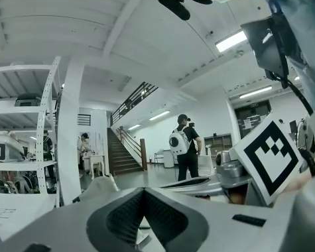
| the backpack at (185, 146) depth | 1.76 m |
| the surface at (166, 121) range from camera | 4.30 m |
| the surface at (223, 133) ↔ the backpack at (185, 146) distance | 1.89 m |
| the surface at (217, 101) depth value | 3.10 m |
| the surface at (223, 133) observed depth | 2.86 m |
| camera range to the surface at (226, 94) | 3.44 m |
| the surface at (192, 70) depth value | 2.38 m |
